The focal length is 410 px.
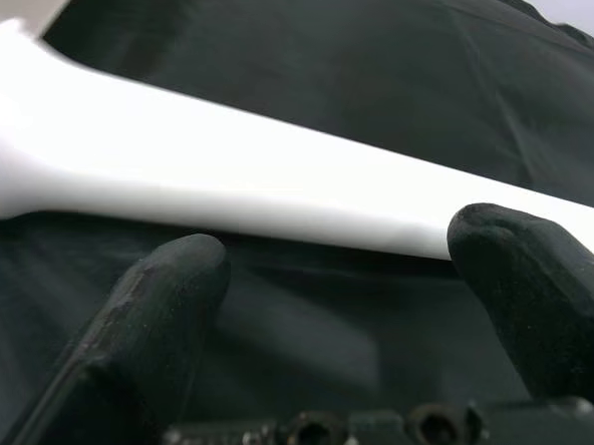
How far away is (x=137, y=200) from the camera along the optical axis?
0.351 ft

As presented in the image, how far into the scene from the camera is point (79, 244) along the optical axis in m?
0.120

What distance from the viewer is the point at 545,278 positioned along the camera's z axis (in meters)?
0.066

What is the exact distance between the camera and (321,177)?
119 millimetres

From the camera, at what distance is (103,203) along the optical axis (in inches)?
4.20

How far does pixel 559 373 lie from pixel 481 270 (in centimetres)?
2.7

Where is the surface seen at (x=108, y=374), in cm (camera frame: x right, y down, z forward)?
(-2.6, 2.1, 5.7)

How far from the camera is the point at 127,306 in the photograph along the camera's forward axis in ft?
0.217

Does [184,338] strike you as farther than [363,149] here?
No

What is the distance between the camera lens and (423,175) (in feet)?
0.427

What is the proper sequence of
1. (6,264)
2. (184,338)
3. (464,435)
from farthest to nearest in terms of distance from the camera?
(6,264) > (184,338) > (464,435)

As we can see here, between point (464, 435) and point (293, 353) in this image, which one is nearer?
point (464, 435)

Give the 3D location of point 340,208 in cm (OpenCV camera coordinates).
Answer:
(1.3, -0.4, 11.9)

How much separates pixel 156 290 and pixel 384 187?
0.254 feet

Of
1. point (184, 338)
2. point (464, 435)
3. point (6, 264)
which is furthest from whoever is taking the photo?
point (6, 264)

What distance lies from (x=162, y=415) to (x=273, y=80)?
164 millimetres

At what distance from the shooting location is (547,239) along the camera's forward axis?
0.236ft

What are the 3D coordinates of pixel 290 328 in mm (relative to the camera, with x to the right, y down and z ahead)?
(-2, 33, 126)

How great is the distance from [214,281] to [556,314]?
0.065 meters

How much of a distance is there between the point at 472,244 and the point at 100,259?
10.0cm

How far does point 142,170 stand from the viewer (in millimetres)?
104

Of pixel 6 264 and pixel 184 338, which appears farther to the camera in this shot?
pixel 6 264
